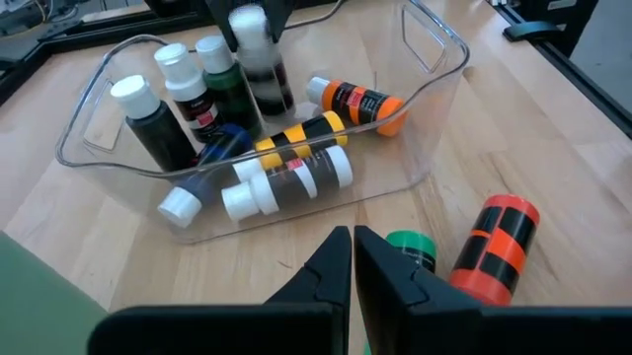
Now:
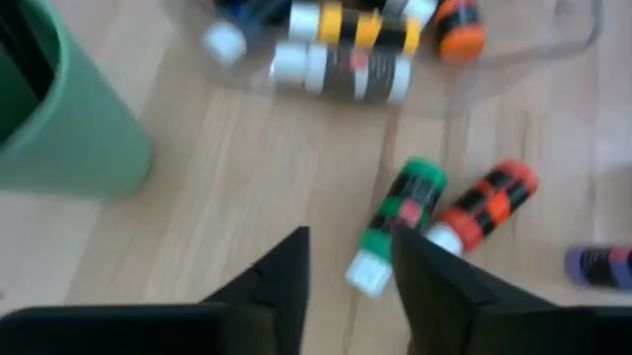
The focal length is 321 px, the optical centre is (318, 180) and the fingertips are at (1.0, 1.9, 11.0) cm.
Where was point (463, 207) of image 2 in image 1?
[466, 267]
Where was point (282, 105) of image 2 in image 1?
[248, 240]
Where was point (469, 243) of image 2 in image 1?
[495, 301]
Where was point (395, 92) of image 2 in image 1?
[341, 172]
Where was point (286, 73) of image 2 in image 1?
[238, 207]
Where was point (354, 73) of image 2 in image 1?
[296, 175]
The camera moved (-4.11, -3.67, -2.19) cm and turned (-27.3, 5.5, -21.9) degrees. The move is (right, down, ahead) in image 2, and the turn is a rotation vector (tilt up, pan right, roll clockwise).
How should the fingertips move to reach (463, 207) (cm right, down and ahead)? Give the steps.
In image 1: (466, 267)
Lens distortion: small
Corrected for the turn = (466, 267) rotated by (27.3, -5.5, 21.9) degrees = (413, 154)
Shift in y = 154 - 207 = -53 px
Pixels from centre = 154 - 180 = -26 px
Depth = (focal length · move down - pixels from centre · move ahead) / shift = (321 · (-3.67) - (-26) · (-2.19)) / (-53) = (-1178.07 - 56.94) / (-53) = -1235.01 / (-53) = 23.3 cm
Right of the camera = (x - centre x) · depth / focal length = (463 - 318) · 23.3 / 321 = 10.5 cm
Down from the camera = (y - centre y) · depth / focal length = (207 - 180) · 23.3 / 321 = 2.0 cm
Offset = (right, down, depth) - fingertips = (10.5, 2.0, 23.3) - (1.0, 1.9, 11.0) = (9.5, 0.1, 12.3) cm
If I closed now, would that point be between the fingertips? no
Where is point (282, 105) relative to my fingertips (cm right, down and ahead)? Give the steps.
In image 1: (248, 240)
Lens distortion: small
Corrected for the turn = (248, 240) rotated by (27.3, -5.5, 21.9) degrees = (223, 47)
Shift in x = 223 - 282 = -59 px
Pixels from centre = 223 - 318 = -95 px
Depth = (focal length · move right - pixels from centre · move ahead) / shift = (321 · (-4.11) - (-95) · (-2.19)) / (-59) = (-1319.31 - 208.05) / (-59) = -1527.36 / (-59) = 25.9 cm
Right of the camera = (x - centre x) · depth / focal length = (282 - 318) · 25.9 / 321 = -2.9 cm
Down from the camera = (y - centre y) · depth / focal length = (105 - 180) · 25.9 / 321 = -6.1 cm
Offset = (right, down, depth) - fingertips = (-2.9, -6.1, 25.9) - (1.0, 1.9, 11.0) = (-3.9, -8.0, 14.9) cm
If I closed now, would that point be between the fingertips? no
